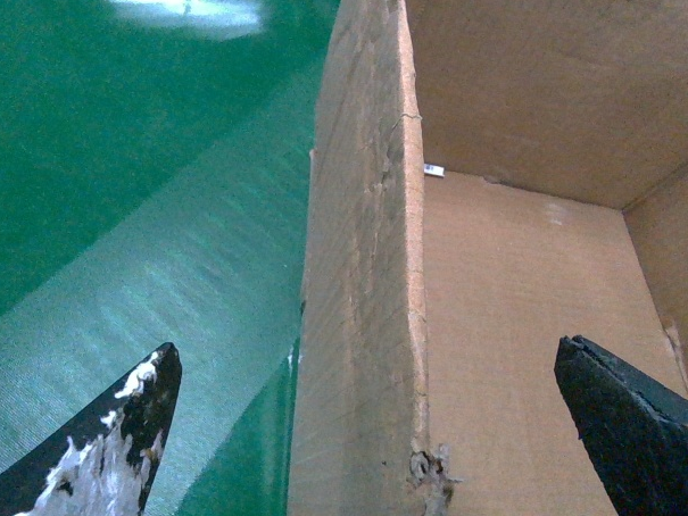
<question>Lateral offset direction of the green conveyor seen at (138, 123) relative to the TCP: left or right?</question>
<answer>left</answer>
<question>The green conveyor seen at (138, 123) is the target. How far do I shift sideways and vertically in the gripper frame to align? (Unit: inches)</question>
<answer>6.5 in to the left / 1.0 in down</answer>
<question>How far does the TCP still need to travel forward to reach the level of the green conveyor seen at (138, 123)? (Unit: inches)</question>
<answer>11.7 in</answer>
